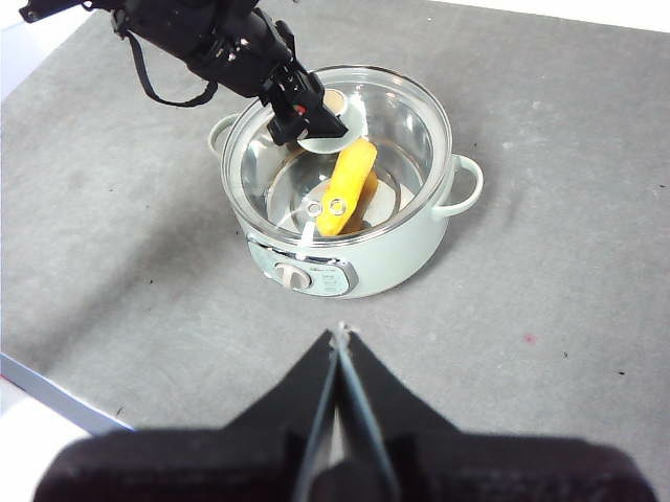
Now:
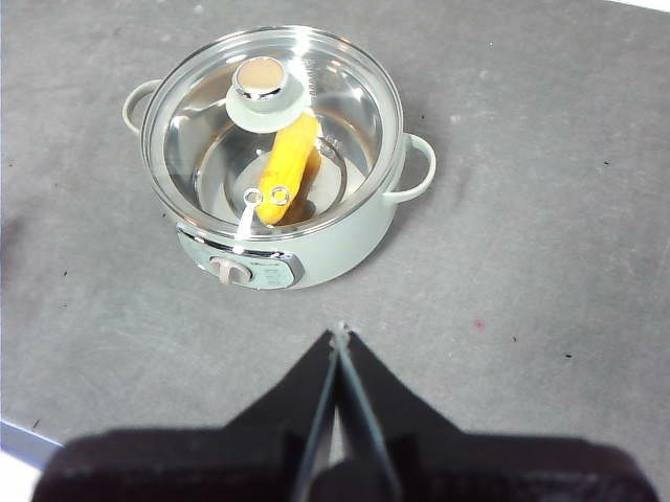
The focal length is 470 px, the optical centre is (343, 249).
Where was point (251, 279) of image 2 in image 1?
[310, 285]
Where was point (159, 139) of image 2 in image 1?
[237, 163]
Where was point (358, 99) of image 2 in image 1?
[410, 126]
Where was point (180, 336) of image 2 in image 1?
[246, 339]
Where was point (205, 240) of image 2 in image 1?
[272, 247]
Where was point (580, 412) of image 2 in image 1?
[634, 429]
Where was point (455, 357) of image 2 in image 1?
[504, 369]
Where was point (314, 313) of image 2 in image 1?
[367, 322]
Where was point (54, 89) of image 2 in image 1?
[150, 126]
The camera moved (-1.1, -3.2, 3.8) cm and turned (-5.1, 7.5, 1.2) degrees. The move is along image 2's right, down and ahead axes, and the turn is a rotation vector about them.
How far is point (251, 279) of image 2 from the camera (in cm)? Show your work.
In image 1: (310, 285)
Lens distortion: small
Without the rotation = (310, 285) rotated by (5.1, -7.5, -1.2) degrees = (248, 245)
Shift in y = 245 - 279 = -34 px
Pixels from centre = 245 - 249 = -4 px
Depth = (focal length · move down - pixels from centre · move ahead) / shift = (470 · (-3.2) - (-4) · 3.8) / (-34) = (-1504 - (-15.2)) / (-34) = -1488.8 / (-34) = 43.8 cm
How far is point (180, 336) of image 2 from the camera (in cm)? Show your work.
In image 1: (246, 339)
Lens distortion: small
Without the rotation = (246, 339) rotated by (5.1, -7.5, -1.2) degrees = (183, 301)
Shift in y = 301 - 336 = -35 px
Pixels from centre = 301 - 249 = 52 px
Depth = (focal length · move down - pixels from centre · move ahead) / shift = (470 · (-3.2) - 52 · 3.8) / (-35) = (-1504 - 197.6) / (-35) = -1701.6 / (-35) = 48.6 cm
